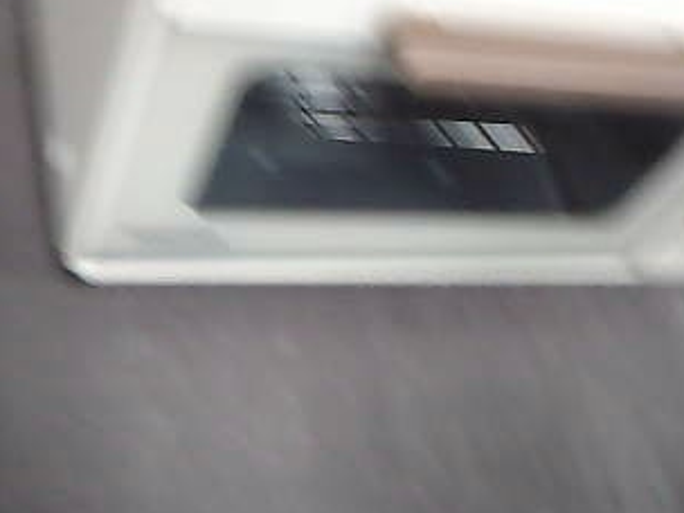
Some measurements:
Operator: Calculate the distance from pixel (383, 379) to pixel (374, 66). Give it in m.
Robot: 0.179 m
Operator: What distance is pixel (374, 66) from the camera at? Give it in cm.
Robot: 37.5 cm
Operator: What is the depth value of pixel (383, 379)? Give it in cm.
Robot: 50.0 cm
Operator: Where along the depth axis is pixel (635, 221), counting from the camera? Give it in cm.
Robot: 52.6 cm
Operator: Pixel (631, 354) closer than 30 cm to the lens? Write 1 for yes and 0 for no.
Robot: 0
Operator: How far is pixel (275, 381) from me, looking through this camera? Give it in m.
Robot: 0.477 m
